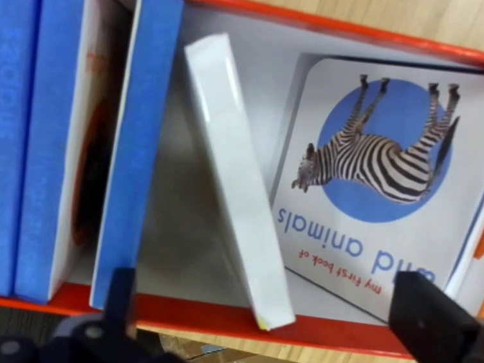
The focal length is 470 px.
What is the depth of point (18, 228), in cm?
14.8
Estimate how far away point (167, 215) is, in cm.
24.0
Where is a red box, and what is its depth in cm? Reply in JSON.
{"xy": [334, 331], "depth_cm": 18.0}
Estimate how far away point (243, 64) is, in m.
0.219
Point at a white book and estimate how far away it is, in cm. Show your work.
Position in the image: (244, 187)
Endpoints: (203, 38), (274, 328)
Size in pixels = √((274 − 203)² + (328 − 38)²) = 299 px
Physical size ≈ 9.9 cm
Depth = focal length × physical size ÷ size in pixels = 470 × 9.9 ÷ 299 = 15.6 cm
